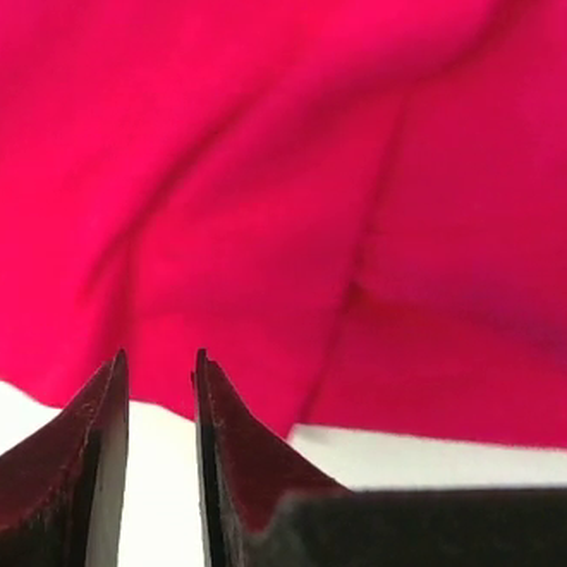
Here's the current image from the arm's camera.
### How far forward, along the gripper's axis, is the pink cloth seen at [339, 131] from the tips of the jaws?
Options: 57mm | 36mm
57mm

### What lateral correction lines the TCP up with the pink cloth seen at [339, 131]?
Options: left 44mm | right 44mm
right 44mm

